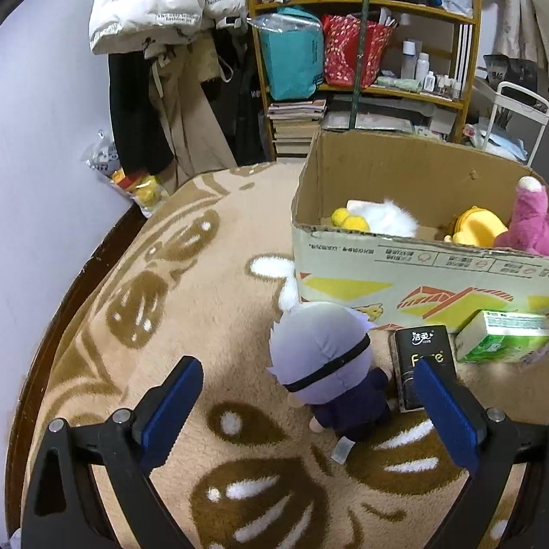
Prompt: If a laser pointer held at the lavender-haired plush doll put its dot on the green tissue pack, in which direction across the image was it shining, right or left?
Response: right

Prompt: After flipping this image so top swaps with bottom, is the green tissue pack on the left or right?
Response: right

